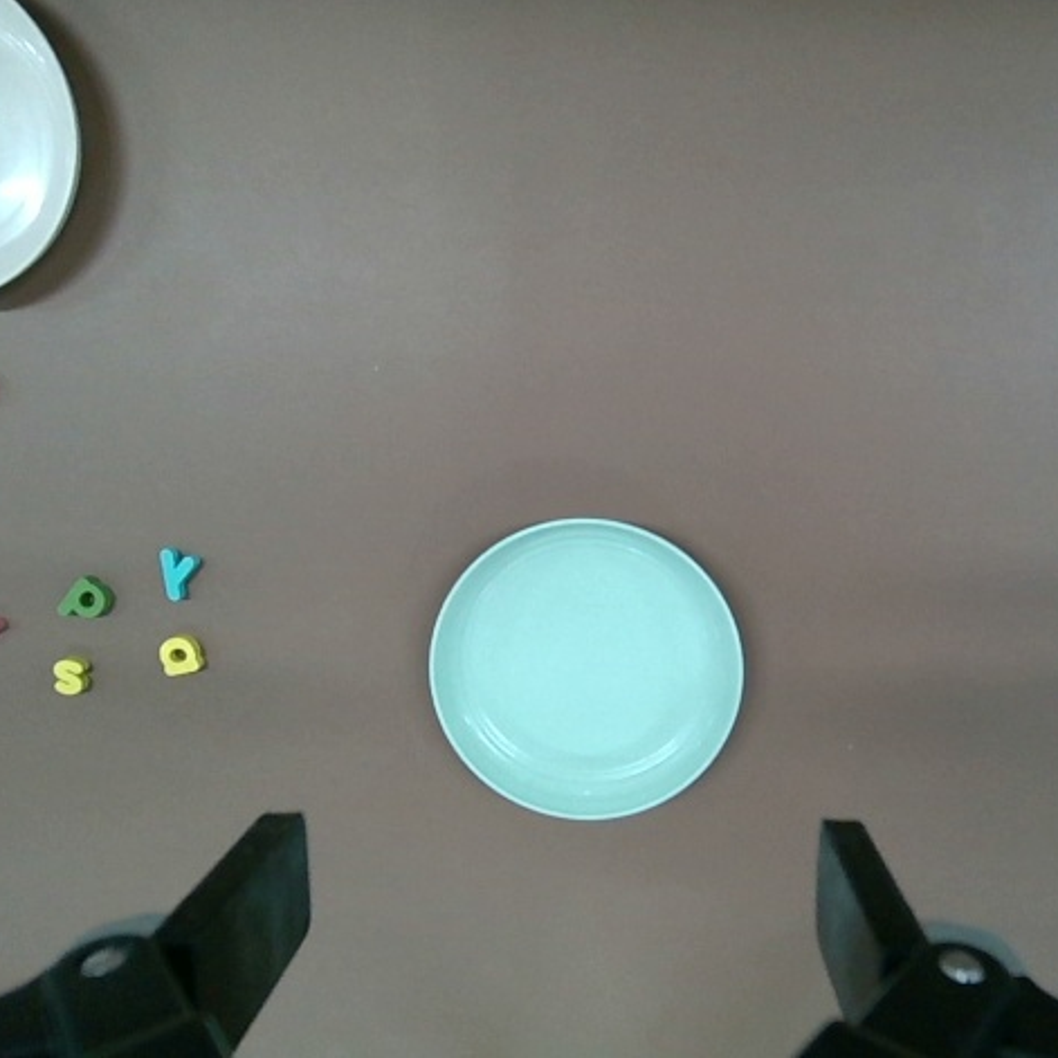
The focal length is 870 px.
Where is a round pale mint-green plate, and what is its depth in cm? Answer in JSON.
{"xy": [585, 666], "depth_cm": 56.6}
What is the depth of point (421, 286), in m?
0.54
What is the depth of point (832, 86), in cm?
50.8
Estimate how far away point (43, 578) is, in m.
0.58
